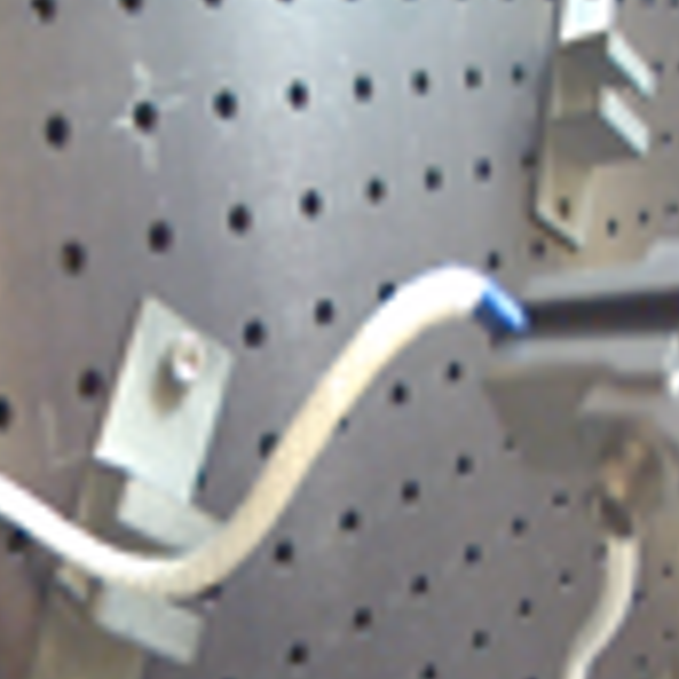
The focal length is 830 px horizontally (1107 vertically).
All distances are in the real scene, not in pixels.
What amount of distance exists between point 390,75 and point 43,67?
11.3 cm

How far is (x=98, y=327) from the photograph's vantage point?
0.677 feet

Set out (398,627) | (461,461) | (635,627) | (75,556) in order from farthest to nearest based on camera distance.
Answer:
(635,627), (461,461), (398,627), (75,556)

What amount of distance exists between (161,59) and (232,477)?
8.9 centimetres

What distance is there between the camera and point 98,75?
0.205 meters

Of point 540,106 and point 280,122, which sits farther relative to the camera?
point 540,106

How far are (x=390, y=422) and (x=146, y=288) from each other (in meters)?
0.088

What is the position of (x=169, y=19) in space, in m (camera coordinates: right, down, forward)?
(-0.046, -0.066, 0.217)

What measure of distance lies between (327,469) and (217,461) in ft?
0.123

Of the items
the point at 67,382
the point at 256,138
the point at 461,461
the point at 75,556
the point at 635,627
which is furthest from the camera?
the point at 635,627

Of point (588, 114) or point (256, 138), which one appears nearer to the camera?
point (256, 138)

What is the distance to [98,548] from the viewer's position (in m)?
0.178

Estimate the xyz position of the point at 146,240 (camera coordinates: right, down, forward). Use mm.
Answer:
(-51, -20, 214)

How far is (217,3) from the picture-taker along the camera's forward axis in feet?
0.782

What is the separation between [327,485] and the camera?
24.8 cm

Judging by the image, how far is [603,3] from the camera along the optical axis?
0.326 metres

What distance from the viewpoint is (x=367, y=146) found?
25.7 centimetres

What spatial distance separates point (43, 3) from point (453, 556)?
187 millimetres

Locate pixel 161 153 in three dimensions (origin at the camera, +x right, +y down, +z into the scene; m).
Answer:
(-0.047, -0.037, 0.216)

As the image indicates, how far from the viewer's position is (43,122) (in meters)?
0.197

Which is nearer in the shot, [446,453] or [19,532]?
[19,532]

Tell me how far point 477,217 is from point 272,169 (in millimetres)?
83

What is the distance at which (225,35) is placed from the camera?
0.227 metres
